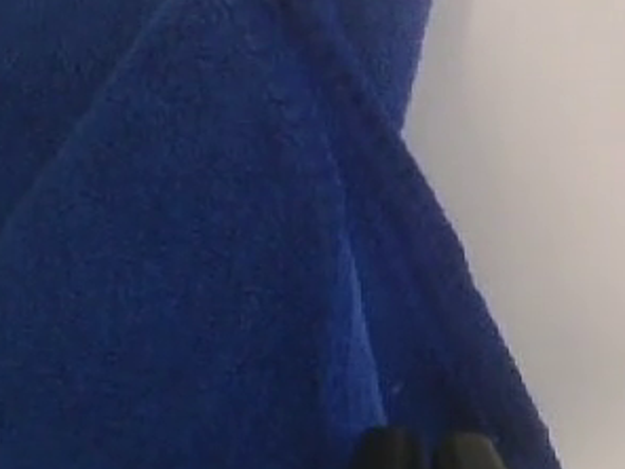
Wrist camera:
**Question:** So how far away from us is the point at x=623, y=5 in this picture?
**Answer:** ~201 mm

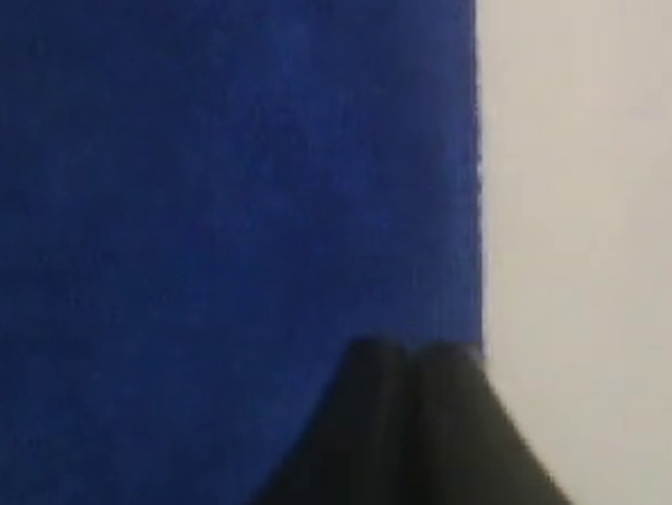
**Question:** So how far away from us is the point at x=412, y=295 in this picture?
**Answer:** ~193 mm

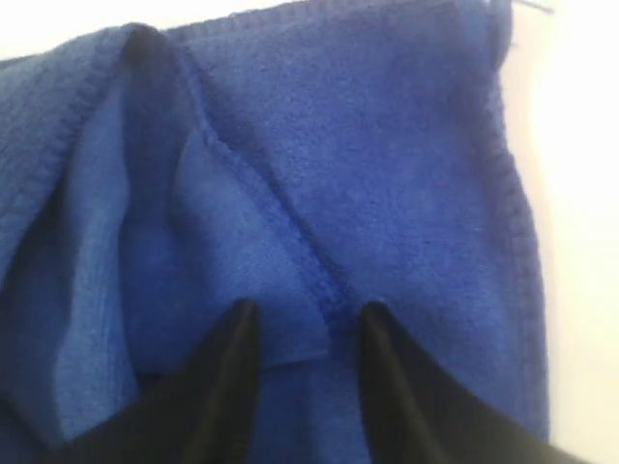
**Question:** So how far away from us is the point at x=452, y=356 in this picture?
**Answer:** ~117 mm

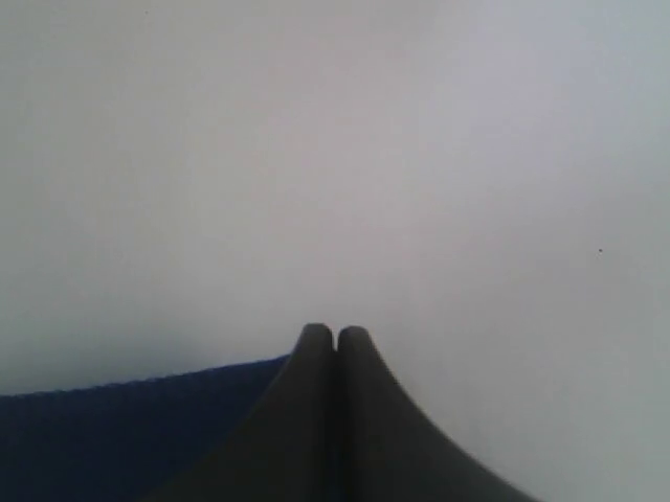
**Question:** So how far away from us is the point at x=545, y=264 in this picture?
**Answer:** ~201 mm

